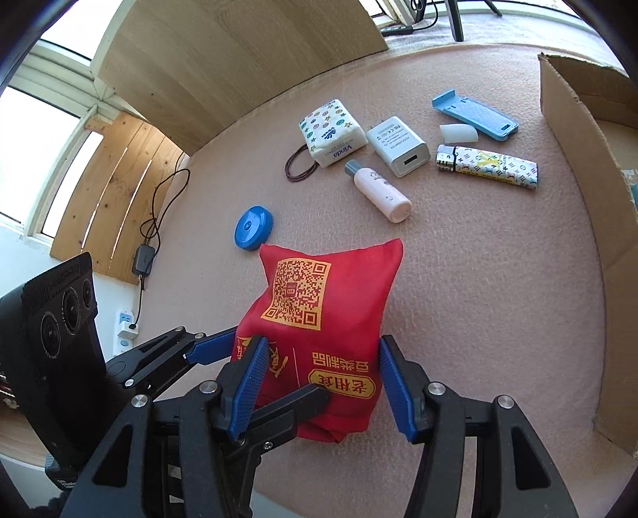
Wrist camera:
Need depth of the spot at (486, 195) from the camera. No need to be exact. Estimated at 137 mm.
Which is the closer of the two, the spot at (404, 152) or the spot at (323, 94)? Looks like the spot at (404, 152).
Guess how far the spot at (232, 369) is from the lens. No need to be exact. Estimated at 90 mm.
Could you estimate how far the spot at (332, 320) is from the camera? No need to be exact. It's 111 mm away.
